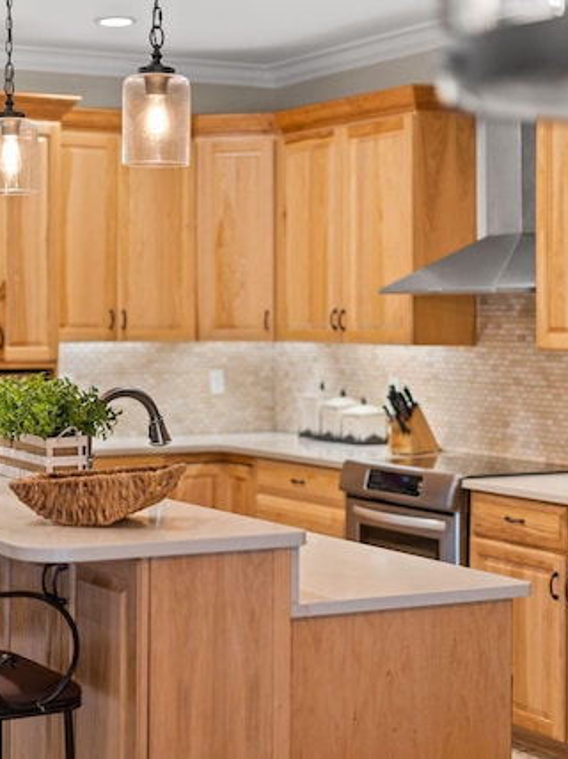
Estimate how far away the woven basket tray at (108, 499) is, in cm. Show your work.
Edges: (9, 486), (183, 475)
Physical size ≈ 34.8 cm
Size in pixels = sqrt((183 - 9)^2 + (486 - 475)^2) = 174 px
Focal length ≈ 1450 px
Depth = focal length * physical size / size in pixels = 1450 * 34.8 / 174 = 290.0 cm
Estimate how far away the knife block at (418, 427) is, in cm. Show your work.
Edges: (389, 448), (441, 449)
Physical size ≈ 21.3 cm
Size in pixels = sqrt((441 - 389)^2 + (449 - 448)^2) = 52 px
Depth = focal length * physical size / size in pixels = 1450 * 21.3 / 52 = 593.9 cm
